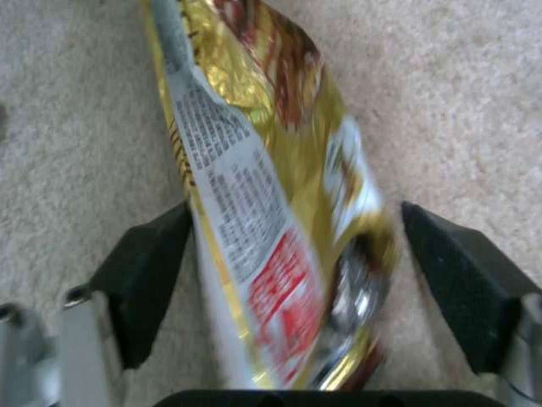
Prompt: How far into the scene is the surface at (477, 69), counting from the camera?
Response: About 6 in

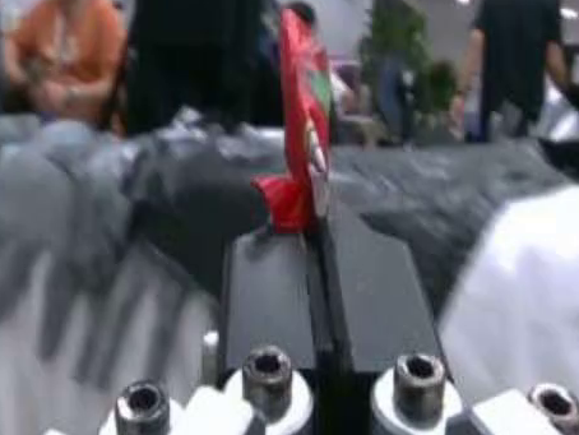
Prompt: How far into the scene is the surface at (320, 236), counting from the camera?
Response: About 5 in

